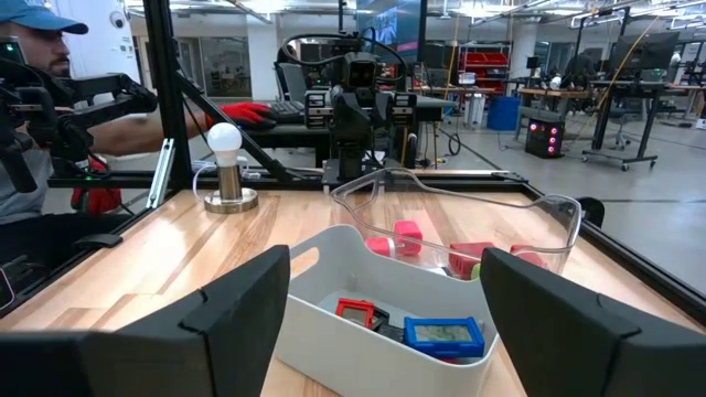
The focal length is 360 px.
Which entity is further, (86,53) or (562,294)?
(86,53)

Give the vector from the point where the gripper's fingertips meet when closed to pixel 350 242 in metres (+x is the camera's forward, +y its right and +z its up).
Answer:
(0.292, -0.014, -0.029)

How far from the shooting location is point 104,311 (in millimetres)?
377

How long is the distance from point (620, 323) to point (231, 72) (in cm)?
513.9

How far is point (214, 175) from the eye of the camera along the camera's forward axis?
30.49 inches

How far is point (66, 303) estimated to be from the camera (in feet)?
1.273

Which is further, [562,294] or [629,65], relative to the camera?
[629,65]

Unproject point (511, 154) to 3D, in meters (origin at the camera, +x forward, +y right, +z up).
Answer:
(4.648, 2.072, 0.586)

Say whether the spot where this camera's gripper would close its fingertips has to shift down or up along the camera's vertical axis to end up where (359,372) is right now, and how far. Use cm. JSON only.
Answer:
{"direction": "down", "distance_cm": 10.7}

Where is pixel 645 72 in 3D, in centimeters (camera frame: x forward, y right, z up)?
(385.7, 320.4, 139.4)

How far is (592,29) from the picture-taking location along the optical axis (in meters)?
4.446

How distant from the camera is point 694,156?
14.820ft

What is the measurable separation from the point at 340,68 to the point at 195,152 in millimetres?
410

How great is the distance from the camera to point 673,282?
16.50 inches

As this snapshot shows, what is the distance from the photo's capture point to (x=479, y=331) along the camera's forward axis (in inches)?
12.09

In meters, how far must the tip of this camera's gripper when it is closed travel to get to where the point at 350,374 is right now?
0.193

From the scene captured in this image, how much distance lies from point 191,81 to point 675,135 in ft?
22.068

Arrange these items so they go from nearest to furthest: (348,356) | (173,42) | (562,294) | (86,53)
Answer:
(562,294) < (348,356) < (173,42) < (86,53)

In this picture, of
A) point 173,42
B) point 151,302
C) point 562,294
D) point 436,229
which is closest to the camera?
point 562,294

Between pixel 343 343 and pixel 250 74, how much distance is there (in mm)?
4895

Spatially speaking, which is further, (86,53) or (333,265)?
(86,53)

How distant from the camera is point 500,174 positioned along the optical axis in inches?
32.40

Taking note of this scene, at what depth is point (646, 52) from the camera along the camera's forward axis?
377.3cm

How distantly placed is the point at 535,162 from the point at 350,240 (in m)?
4.539

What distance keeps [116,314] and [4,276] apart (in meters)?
0.117

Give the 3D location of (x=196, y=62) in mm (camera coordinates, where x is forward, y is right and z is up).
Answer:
(4559, -2008, 1768)

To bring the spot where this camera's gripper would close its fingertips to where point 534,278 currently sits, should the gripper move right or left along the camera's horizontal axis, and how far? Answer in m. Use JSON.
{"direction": "right", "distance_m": 0.031}
